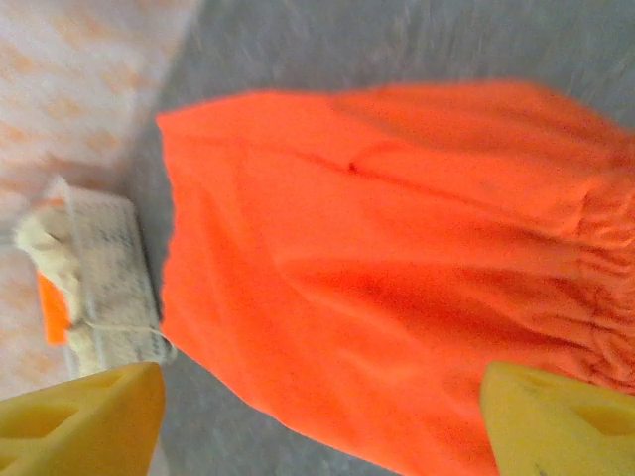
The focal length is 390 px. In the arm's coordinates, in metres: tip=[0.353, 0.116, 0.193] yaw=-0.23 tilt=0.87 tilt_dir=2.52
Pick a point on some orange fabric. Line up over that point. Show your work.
Orange fabric: pixel (371, 314)
Going straight down, the gripper lands at: (530, 279)
Offset right in the image ~ -0.095 m
Offset up in the image ~ -0.043 m
Image right, in the arm's axes = (cos(yaw), sin(yaw)) = (cos(-0.23), sin(-0.23)) = (0.974, -0.228)
Image up, in the arm's axes = (-sin(yaw), cos(yaw)) = (0.228, 0.974)
Move = offset right * image right + offset up * image up = -0.095 * (0.974, -0.228) + (-0.043) * (0.228, 0.974) = (-0.102, -0.020) m
Goal = tip + move = (0.353, 0.116) + (-0.102, -0.020) = (0.251, 0.096) m
Distance to move = sqrt((-0.102)**2 + (-0.020)**2) = 0.104 m
Lined up before the move (within 0.02 m)? 0.104 >= 0.02, so no
